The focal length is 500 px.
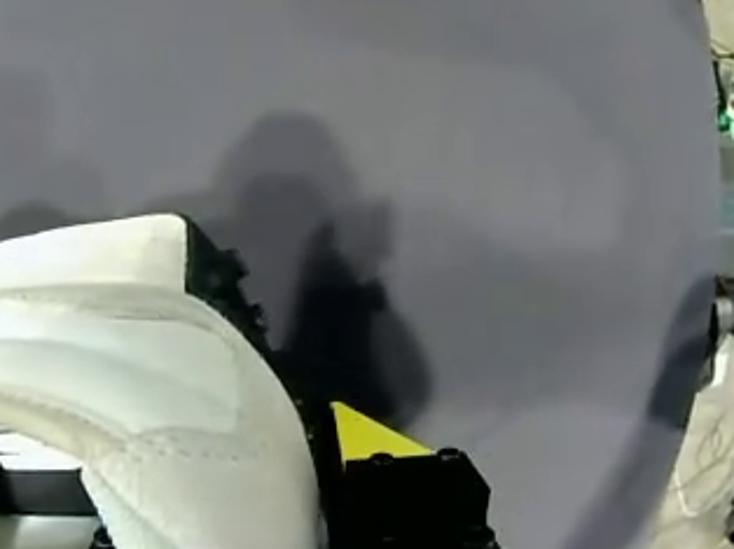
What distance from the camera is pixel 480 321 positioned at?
0.366 meters

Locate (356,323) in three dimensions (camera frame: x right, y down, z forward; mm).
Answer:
(-7, 35, 349)

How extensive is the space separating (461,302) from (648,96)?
256 mm

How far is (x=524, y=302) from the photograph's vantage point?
37.1cm

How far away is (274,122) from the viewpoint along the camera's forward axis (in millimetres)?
322

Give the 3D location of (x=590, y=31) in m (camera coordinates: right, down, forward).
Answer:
(0.200, -0.199, 0.357)

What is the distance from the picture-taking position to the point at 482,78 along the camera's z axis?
34.5 centimetres

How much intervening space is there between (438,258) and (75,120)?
0.921 feet

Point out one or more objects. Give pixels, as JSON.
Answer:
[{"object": "white shoe", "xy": [19, 372]}]

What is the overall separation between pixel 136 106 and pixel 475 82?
24.8 centimetres

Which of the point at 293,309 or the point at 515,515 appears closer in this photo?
the point at 293,309

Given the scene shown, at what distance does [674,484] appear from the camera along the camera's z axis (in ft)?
4.694

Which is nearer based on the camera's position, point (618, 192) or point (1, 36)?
point (1, 36)

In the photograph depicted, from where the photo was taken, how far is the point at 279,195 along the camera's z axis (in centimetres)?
32.9

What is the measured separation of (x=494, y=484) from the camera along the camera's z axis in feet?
1.273

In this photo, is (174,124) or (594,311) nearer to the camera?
(174,124)

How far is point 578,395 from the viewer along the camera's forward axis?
39.1cm

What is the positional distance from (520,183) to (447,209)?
2.47 inches
